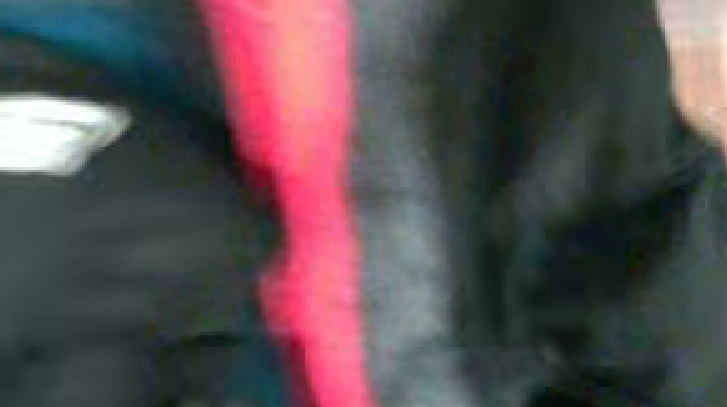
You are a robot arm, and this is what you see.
> Tell which is farther away: pixel x=316, y=166 or pixel x=573, y=191. Reply in plain English.
Pixel x=573, y=191 is the farther one.
> I'd like to know which is nearer the camera: pixel x=316, y=383 or the black garment at x=600, y=210. Reply in plain English.
Pixel x=316, y=383 is in front.
> For the log: distance between pixel x=698, y=168 and the black garment at x=600, y=210? Reply in plain English.
About 34 millimetres, straight-line.
> Straight-line distance, pixel x=705, y=166 to pixel x=316, y=166? Reply in plain English.
roughly 136 millimetres
> I'd like the distance from the camera to pixel x=705, y=166. Reply in plain English.
Close to 280 millimetres.
> how far away is pixel x=393, y=373 from the camera in this shot
Reply in plain English.
About 240 millimetres.
> I'd like the distance from the camera to pixel x=538, y=6. Reply in plain English.
It's 251 millimetres away.
